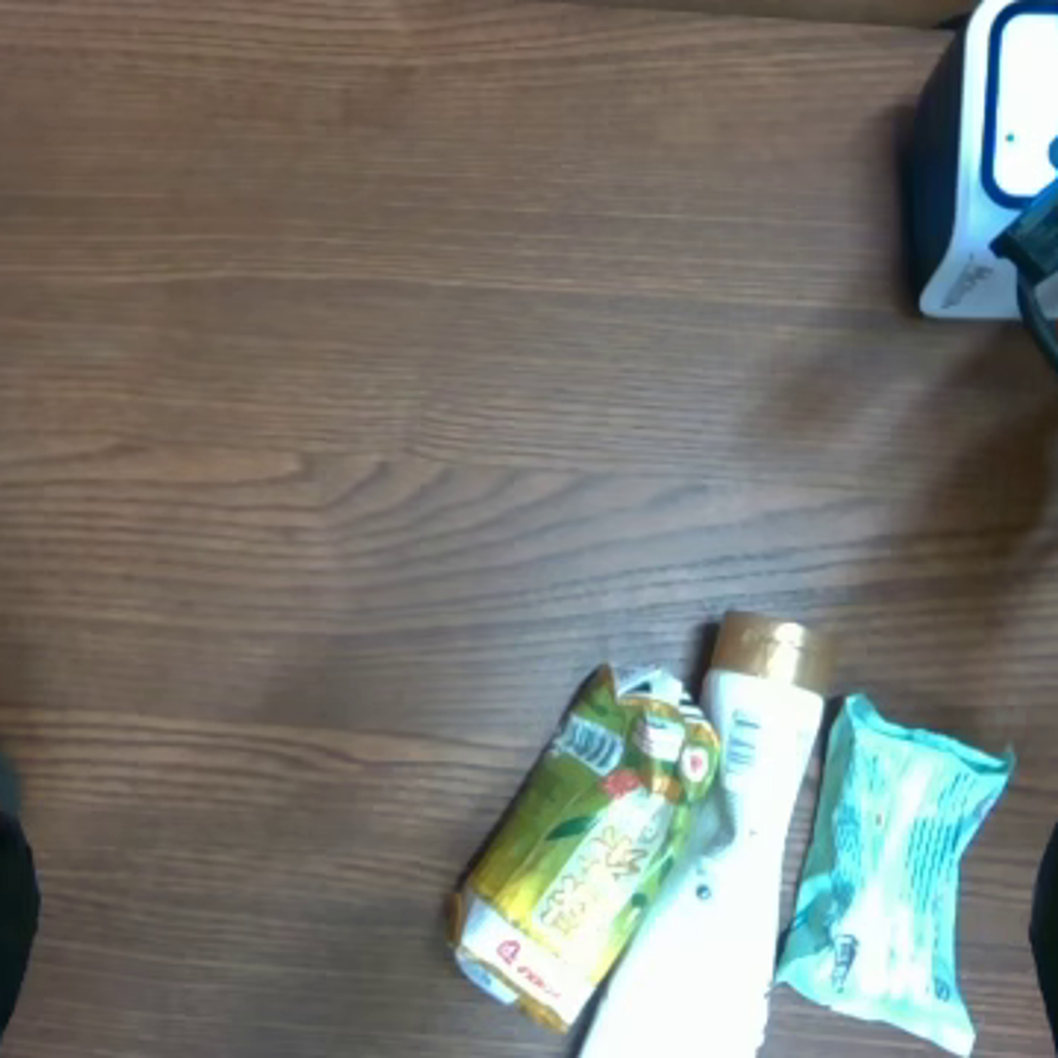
**The arm sets a ruler down so it separates the gold cap at (771, 648) from the packet at (562, 883). Which side of the ruler is the gold cap at (771, 648) on in the image, left or right?
a: right
b: left**
a

**Of the left or right border of the picture, which does the gold cap at (771, 648) sit nearer to?
a: left
b: right**
b

